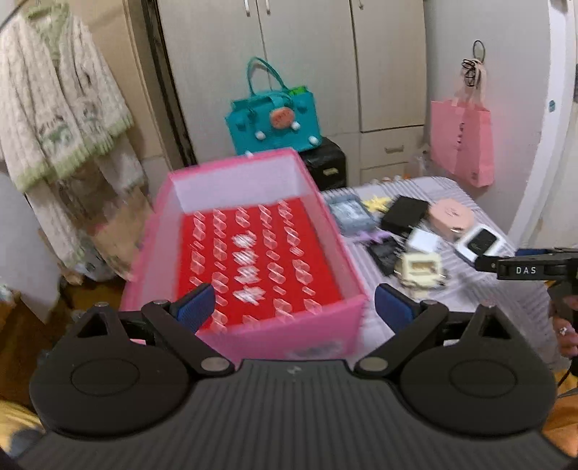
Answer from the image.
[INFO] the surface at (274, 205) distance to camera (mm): 439
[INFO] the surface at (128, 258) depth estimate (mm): 975
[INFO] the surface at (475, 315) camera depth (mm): 74
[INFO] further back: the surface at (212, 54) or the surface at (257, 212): surface at (212, 54)
